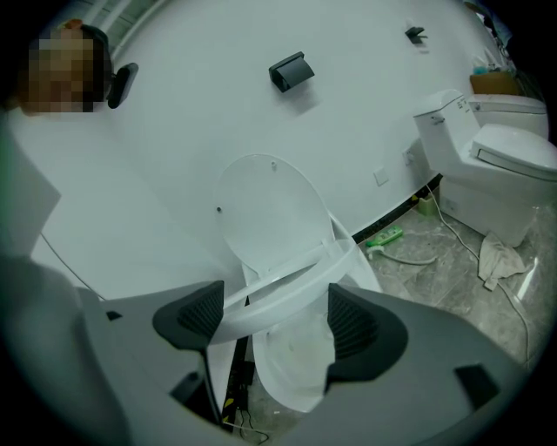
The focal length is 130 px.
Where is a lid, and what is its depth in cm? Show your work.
Location: (273, 217)
Edge pixels: (243, 156), (292, 259)
Span in pixels = √((292 − 243)² + (259 − 156)²) = 114 px
Physical span ≈ 38.6 cm
Distance = focal length × physical span ÷ span in pixels = 130 × 38.6 ÷ 114 = 44.0 cm
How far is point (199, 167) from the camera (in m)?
0.667
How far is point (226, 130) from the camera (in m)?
0.578
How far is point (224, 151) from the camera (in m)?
0.628
